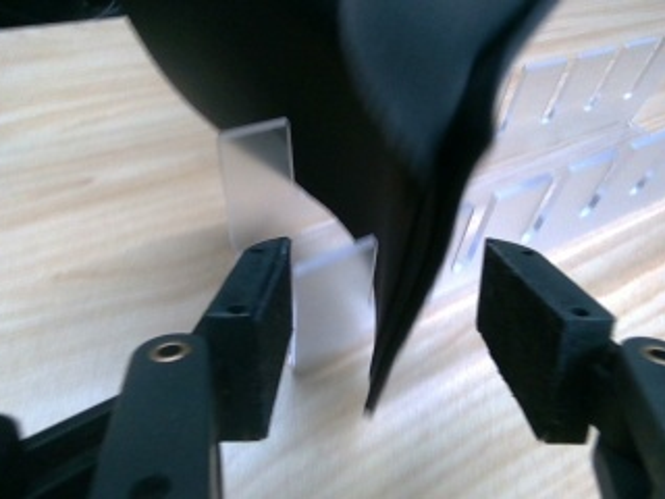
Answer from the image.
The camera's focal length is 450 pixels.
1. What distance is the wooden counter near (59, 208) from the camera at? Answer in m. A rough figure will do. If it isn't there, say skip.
0.22
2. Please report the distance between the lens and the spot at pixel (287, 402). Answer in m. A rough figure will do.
0.17
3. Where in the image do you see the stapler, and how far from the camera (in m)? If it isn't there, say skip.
skip
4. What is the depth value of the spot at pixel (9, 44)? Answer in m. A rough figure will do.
0.30
